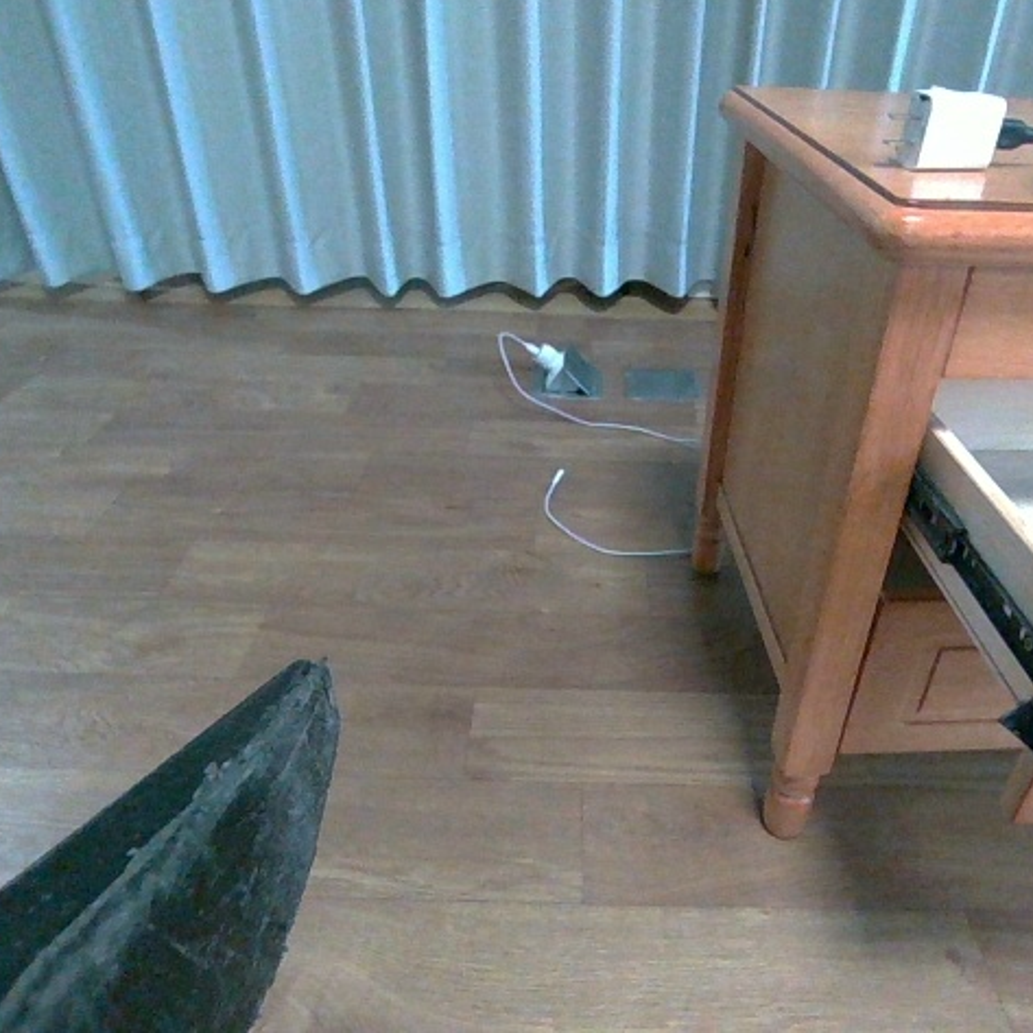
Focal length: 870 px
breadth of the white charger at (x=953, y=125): 49 millimetres
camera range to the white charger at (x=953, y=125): 448 millimetres
